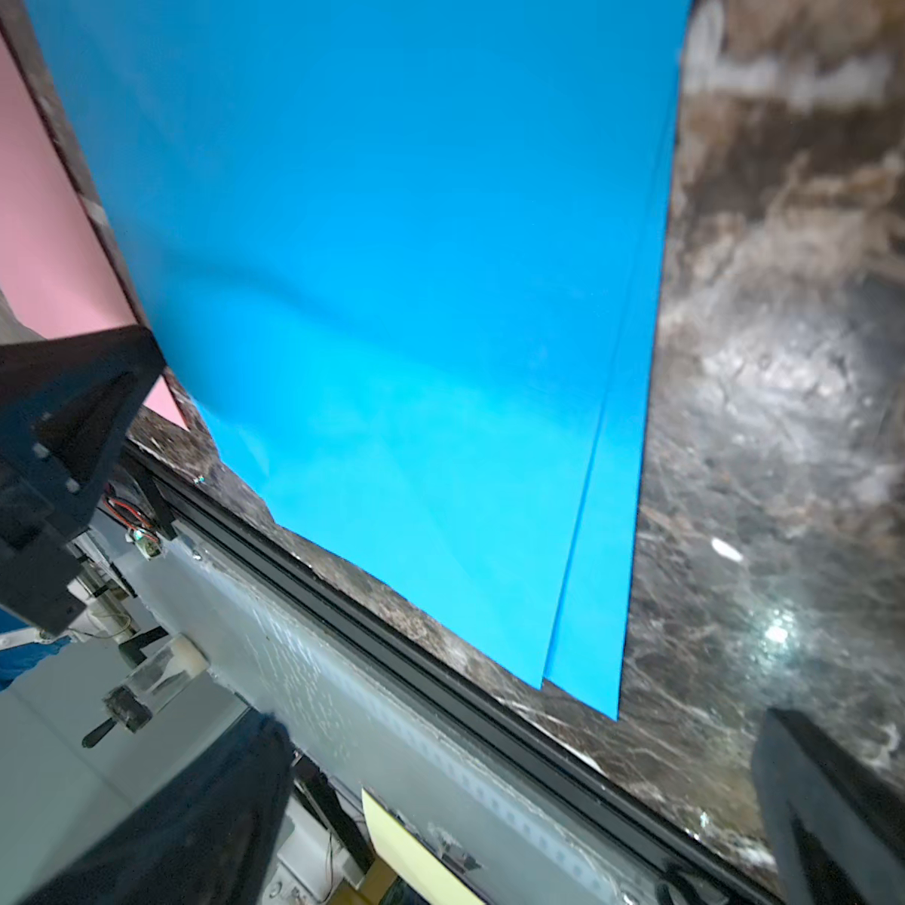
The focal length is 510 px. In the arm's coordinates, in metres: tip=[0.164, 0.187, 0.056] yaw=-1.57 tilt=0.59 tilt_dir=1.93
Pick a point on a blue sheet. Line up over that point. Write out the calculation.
Blue sheet: at (381, 180)
Spot straight below the gripper: (628, 556)
Gap right in the image: about -0.067 m
Gap up in the image: about 0.074 m
Image right, in the arm's axes = (cos(yaw), sin(yaw)) = (cos(-1.57), sin(-1.57)) = (0.001, -1.000)
Image up, in the arm's axes = (-sin(yaw), cos(yaw)) = (1.000, 0.001)
Move = gap right * image right + gap up * image up = -0.067 * (0.001, -1.000) + 0.074 * (1.000, 0.001) = (0.074, 0.067) m
Target = tip + move = (0.164, 0.187) + (0.074, 0.067) = (0.238, 0.254) m
Distance to move = sqrt(0.074^2 + 0.067^2) = 0.100 m
Lined up to begin with (within 0.02 m)? 0.100 >= 0.02, so no
